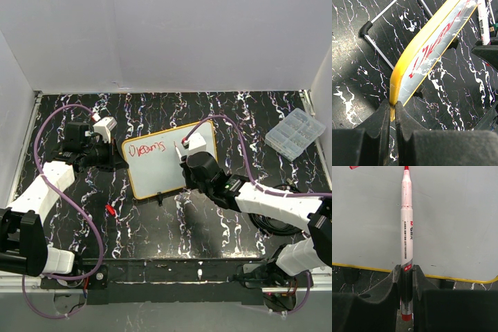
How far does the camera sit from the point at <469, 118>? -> roughly 17.0 inches
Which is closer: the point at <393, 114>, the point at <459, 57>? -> the point at <393, 114>
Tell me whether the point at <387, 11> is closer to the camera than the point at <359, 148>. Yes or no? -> no
